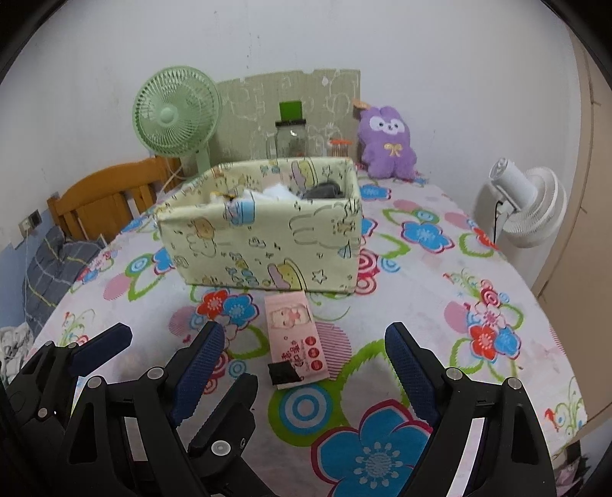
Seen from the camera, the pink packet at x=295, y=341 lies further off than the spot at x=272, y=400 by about 1.2 inches.
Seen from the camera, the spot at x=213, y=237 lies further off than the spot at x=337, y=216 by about 1.1 inches.
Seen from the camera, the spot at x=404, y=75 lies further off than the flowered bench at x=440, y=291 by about 9.4 inches.
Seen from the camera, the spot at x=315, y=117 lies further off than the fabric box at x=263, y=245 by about 14.2 inches.
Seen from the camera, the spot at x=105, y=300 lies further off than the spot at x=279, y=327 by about 1.9 inches.
